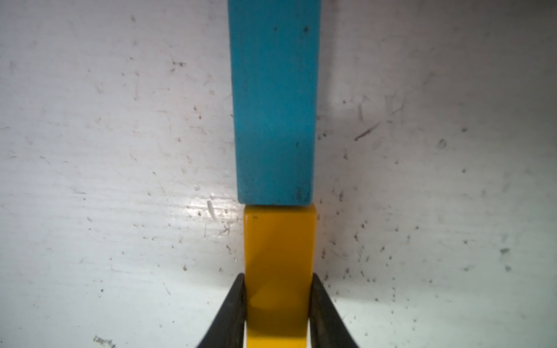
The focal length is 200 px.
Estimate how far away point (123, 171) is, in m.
0.09
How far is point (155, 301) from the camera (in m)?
0.11
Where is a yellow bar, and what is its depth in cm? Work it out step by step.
Location: (279, 228)
Endpoints: (245, 276), (312, 276)
Apparent size = 312 - 245 = 67 px
True size ~ 2.9 cm
Distance from the camera = focal length * true size / apparent size = 200 * 2.9 / 67 = 8.7 cm
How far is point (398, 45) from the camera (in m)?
0.07
